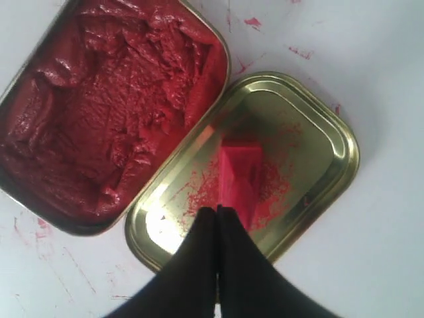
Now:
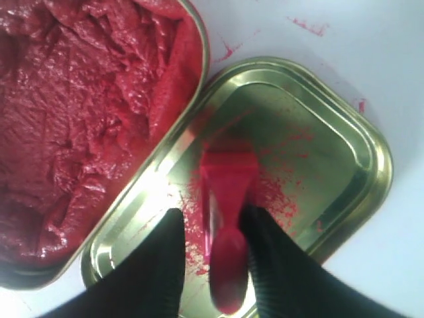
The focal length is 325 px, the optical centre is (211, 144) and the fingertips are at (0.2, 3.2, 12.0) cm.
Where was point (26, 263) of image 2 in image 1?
[86, 217]
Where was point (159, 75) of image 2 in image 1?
[194, 82]
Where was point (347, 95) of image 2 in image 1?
[327, 101]
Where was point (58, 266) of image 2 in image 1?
[111, 220]
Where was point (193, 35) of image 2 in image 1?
[220, 55]
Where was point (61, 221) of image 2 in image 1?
[116, 185]
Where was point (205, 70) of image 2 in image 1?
[227, 80]
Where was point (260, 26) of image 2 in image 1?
[266, 51]
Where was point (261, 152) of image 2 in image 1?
[264, 141]
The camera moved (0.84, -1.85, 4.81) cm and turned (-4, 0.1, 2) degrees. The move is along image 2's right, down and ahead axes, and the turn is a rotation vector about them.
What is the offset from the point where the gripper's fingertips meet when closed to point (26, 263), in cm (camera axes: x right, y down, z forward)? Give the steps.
In image 1: (86, 217)
Lens distortion: small
Corrected for the turn = (86, 217) rotated by (4, -0.1, -2) degrees = (89, 198)
Shift in y = 198 - 263 = -65 px
Pixels from centre = 198 - 144 = 54 px
Depth = (focal length * move down - pixels from centre * move ahead) / shift = (325 * (-1.85) - 54 * 4.81) / (-65) = (-601.25 - 259.74) / (-65) = -860.99 / (-65) = 13.2 cm
Right of the camera = (x - centre x) * depth / focal length = (26 - 211) * 13.2 / 325 = -7.5 cm
Down from the camera = (y - centre y) * depth / focal length = (263 - 144) * 13.2 / 325 = 4.8 cm
From the fingertips = (right, down, depth) - fingertips = (-7.5, 4.8, 13.2) - (0.2, 3.2, 12.0) = (-7.7, 1.6, 1.2) cm
Is that point where the fingertips would close? no
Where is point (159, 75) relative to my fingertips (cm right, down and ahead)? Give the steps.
In image 1: (194, 82)
Lens distortion: small
Corrected for the turn = (194, 82) rotated by (4, -0.1, -2) degrees = (191, 59)
Shift in x = 191 - 159 = 32 px
Pixels from centre = 191 - 211 = -20 px
Depth = (focal length * move right - pixels from centre * move ahead) / shift = (325 * 0.84 - (-20) * 4.81) / 32 = (273 - (-96.2)) / 32 = 369.2 / 32 = 11.5 cm
Right of the camera = (x - centre x) * depth / focal length = (159 - 211) * 11.5 / 325 = -1.8 cm
Down from the camera = (y - centre y) * depth / focal length = (75 - 144) * 11.5 / 325 = -2.4 cm
From the fingertips = (right, down, depth) - fingertips = (-1.8, -2.4, 11.5) - (0.2, 3.2, 12.0) = (-2.0, -5.6, -0.5) cm
Is that point where the fingertips would close? no
